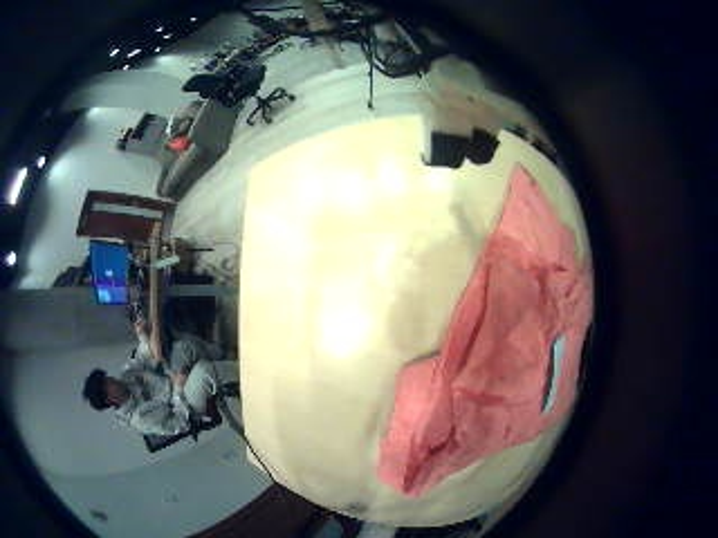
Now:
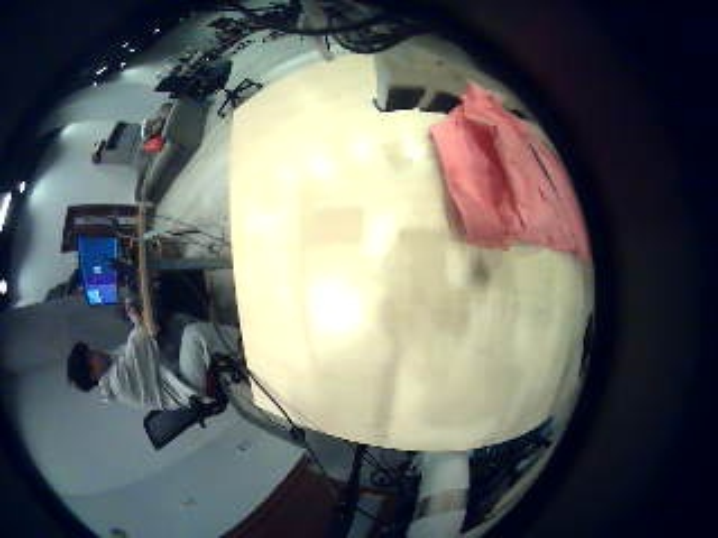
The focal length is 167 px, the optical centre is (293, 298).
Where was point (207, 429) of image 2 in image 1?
[199, 440]
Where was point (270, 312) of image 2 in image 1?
[267, 421]
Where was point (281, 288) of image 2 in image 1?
[278, 413]
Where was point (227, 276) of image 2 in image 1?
[236, 297]
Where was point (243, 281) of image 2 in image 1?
[247, 387]
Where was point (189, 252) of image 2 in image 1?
[202, 262]
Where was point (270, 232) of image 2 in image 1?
[274, 368]
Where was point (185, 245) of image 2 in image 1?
[199, 253]
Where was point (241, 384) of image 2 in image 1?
[235, 400]
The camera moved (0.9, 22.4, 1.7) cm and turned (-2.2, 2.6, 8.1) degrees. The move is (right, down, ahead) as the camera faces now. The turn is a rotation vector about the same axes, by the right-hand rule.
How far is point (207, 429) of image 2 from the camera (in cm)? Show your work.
Same point in image 1: (199, 440)
Lens distortion: too large to triangulate
Depth ≈ 137.7 cm
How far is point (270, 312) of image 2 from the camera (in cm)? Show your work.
Same point in image 1: (267, 421)
Lens distortion: too large to triangulate
Depth ≈ 28.6 cm
